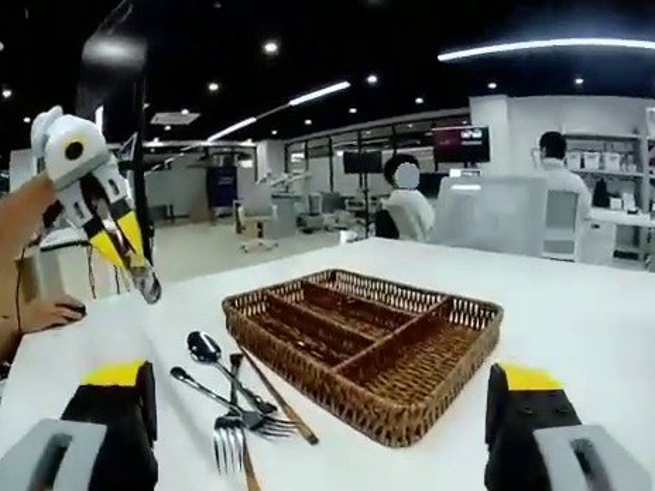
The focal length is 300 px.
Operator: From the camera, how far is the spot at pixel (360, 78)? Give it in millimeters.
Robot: approximately 4298 millimeters
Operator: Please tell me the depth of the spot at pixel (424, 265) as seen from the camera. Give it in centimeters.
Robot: approximately 79.2 centimeters
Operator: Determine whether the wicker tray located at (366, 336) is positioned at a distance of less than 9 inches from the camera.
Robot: no
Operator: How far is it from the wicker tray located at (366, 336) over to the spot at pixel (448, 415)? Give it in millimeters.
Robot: approximately 134 millimeters
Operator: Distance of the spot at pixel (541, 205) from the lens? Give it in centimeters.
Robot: approximately 79.4 centimeters
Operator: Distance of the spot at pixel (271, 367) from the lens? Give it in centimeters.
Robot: approximately 34.5 centimeters
